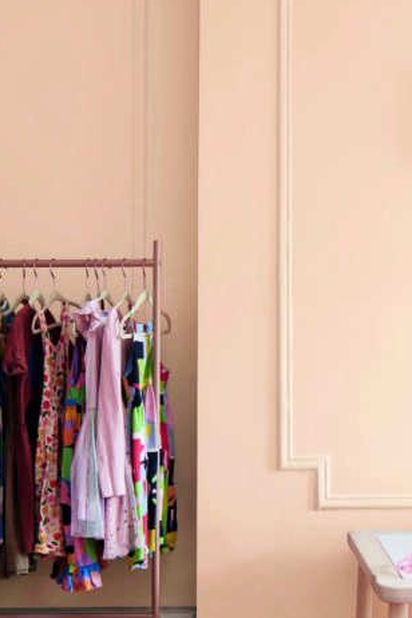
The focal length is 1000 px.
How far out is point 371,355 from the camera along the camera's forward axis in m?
3.13

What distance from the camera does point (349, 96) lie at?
3.10 meters

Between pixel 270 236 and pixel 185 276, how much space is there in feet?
1.32

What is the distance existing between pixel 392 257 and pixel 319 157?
391 mm

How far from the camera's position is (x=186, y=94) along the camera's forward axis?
338 centimetres

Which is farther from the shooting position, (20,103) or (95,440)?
(20,103)

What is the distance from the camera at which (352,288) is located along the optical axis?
312cm

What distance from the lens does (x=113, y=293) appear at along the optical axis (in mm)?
3411

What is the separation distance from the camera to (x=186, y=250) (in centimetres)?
339

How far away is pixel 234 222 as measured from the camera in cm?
313

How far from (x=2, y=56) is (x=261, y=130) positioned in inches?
38.1

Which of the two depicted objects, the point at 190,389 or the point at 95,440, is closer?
the point at 95,440

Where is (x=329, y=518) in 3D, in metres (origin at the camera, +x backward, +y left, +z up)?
(-3.15, -0.38, -0.64)

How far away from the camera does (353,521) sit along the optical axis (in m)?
3.14

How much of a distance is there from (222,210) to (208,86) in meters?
0.40

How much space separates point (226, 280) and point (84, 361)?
0.52m

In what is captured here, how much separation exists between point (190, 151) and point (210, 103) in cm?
30

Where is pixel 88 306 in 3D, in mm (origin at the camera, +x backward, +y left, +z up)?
(-2938, 338, 9)

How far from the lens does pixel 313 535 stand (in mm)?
3150

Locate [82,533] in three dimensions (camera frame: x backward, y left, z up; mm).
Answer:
(-2892, 343, -621)
